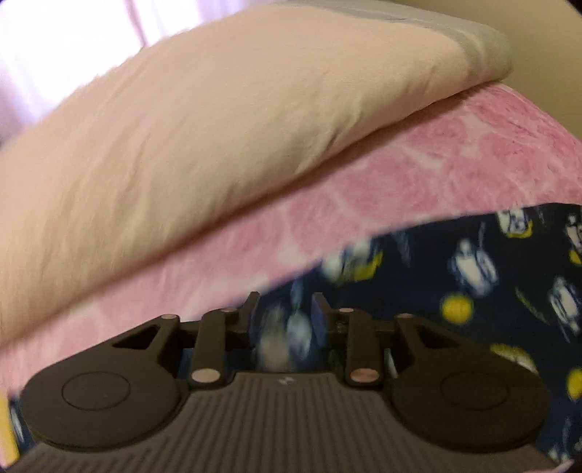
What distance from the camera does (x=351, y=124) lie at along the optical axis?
0.293 m

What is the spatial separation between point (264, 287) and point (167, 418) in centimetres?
21.0

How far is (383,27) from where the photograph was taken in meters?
0.362

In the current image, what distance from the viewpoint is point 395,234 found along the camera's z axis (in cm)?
24.7

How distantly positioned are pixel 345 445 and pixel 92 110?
592 millimetres

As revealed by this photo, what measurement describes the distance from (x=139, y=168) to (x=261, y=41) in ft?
1.045

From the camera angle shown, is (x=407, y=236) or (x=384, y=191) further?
(x=384, y=191)

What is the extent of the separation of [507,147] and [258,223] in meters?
0.407

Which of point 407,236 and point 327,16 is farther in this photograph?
point 327,16

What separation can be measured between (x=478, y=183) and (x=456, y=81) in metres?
0.184

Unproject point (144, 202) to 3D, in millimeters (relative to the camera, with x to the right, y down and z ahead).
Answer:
(-151, -34, 268)

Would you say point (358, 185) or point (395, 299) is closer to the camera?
point (395, 299)

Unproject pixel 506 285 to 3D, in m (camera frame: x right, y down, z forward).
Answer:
(0.204, 0.048, 0.181)

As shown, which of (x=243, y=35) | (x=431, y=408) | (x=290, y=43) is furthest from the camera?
(x=243, y=35)

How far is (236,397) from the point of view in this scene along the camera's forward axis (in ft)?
0.176

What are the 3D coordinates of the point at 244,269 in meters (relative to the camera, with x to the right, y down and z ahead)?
(-0.039, 0.036, 0.269)

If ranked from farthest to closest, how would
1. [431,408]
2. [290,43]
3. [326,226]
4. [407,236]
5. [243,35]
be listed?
[243,35]
[290,43]
[326,226]
[407,236]
[431,408]

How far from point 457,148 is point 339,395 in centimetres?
39.4

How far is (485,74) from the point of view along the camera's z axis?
13.26 inches

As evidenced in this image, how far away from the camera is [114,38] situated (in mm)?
922

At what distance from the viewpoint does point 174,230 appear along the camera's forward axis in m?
0.283

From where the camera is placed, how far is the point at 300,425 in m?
0.046

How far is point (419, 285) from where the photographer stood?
20.7 centimetres
